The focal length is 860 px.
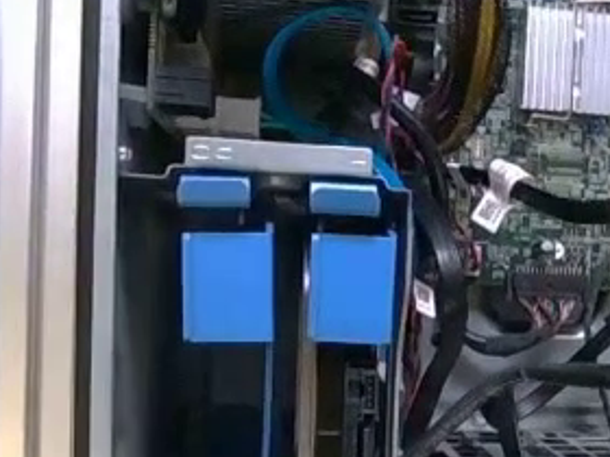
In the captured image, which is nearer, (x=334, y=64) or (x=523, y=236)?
(x=334, y=64)

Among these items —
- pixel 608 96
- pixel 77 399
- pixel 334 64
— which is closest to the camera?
pixel 77 399

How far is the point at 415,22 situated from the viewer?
0.341 metres

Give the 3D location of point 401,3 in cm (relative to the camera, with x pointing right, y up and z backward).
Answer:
(3.9, 8.7, -34.6)

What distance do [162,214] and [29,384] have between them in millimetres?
161

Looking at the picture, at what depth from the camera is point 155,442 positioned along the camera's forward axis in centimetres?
28.9

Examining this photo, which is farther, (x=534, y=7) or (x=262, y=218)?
(x=534, y=7)

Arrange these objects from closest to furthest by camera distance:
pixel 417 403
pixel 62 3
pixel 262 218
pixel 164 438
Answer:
pixel 262 218, pixel 417 403, pixel 164 438, pixel 62 3

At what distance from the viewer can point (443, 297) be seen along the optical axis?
9.53 inches

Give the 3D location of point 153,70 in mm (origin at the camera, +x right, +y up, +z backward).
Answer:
(-36, 38, -220)

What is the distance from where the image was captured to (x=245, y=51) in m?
0.294

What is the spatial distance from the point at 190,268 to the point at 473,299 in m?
0.174

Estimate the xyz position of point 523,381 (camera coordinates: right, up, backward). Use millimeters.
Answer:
(90, -63, -342)

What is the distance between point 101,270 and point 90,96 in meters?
0.037

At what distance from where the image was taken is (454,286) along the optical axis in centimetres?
24.2

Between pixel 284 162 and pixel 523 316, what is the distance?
0.170 metres

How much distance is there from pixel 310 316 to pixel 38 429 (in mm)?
197

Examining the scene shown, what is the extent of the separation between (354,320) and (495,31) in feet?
0.385

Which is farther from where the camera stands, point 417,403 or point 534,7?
point 534,7

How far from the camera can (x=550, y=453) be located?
0.992 ft

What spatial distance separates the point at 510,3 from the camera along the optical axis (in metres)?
0.348

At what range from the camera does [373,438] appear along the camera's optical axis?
211 millimetres

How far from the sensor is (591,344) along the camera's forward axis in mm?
326
